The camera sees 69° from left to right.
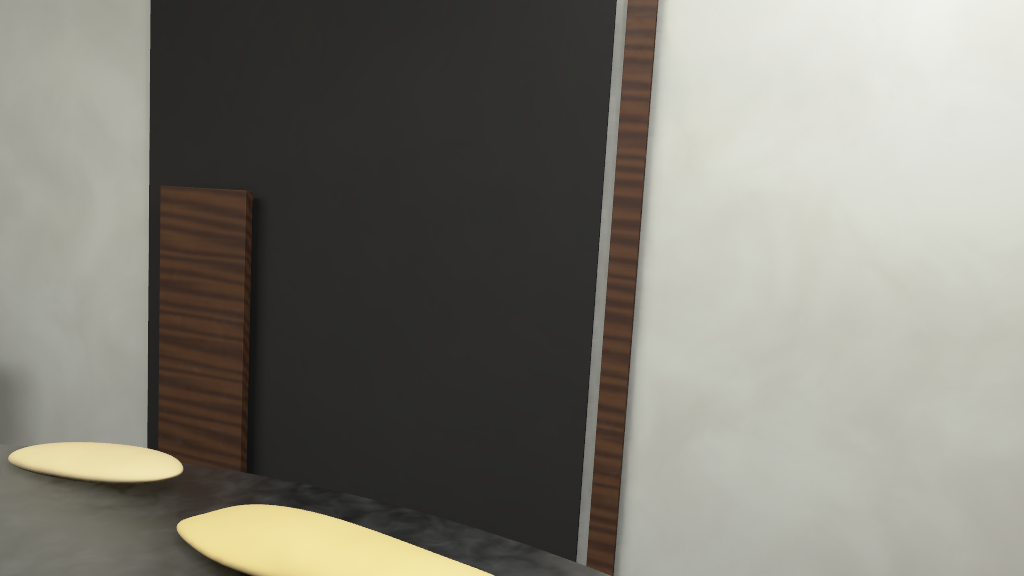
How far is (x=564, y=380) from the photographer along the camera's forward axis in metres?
1.913

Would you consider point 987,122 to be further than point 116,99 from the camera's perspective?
No

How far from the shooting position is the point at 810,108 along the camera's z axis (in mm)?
1689

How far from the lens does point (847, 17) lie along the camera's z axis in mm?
1650

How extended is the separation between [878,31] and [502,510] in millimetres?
1469

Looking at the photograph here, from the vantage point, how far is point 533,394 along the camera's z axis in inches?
76.49

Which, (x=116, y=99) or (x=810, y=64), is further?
(x=116, y=99)

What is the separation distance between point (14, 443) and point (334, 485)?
1.258m

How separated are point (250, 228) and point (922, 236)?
172.0 cm

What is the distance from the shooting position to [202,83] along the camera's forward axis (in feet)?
7.160

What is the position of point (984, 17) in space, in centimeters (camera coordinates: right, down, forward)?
(99.4, -56.9, 157.0)

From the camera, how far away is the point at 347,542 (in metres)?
1.071

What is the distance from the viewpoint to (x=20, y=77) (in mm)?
2411

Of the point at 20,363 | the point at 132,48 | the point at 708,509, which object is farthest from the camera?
the point at 20,363

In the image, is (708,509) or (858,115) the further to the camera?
(708,509)

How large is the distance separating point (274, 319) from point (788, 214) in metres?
1.429

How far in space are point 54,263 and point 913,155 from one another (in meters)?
2.511

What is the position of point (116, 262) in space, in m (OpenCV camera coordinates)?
(-1.247, -0.080, 2.351)

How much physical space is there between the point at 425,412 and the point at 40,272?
143.1 cm

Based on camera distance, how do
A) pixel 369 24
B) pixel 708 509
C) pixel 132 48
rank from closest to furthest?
pixel 708 509, pixel 369 24, pixel 132 48

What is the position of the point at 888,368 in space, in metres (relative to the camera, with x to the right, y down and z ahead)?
(0.850, 0.182, 1.684)

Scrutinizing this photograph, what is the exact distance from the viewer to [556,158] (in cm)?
187.1

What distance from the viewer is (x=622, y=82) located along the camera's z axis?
1.795 metres
